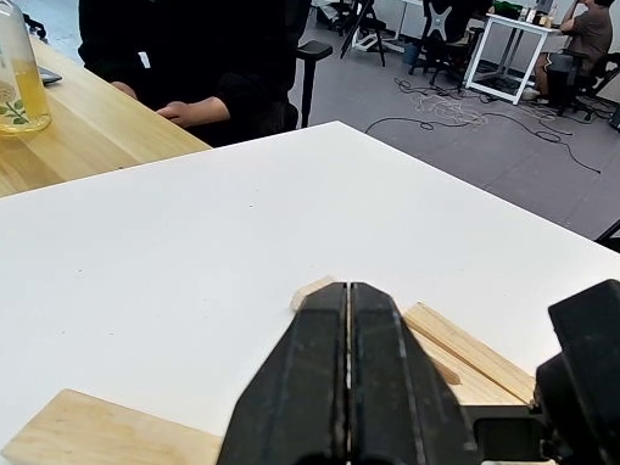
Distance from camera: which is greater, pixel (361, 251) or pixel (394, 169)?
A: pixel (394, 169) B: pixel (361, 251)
A
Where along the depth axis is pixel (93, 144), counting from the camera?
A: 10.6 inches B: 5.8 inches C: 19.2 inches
C
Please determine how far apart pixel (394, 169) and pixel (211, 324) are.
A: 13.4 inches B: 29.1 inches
A
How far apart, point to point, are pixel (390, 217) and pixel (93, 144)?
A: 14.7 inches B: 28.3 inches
A
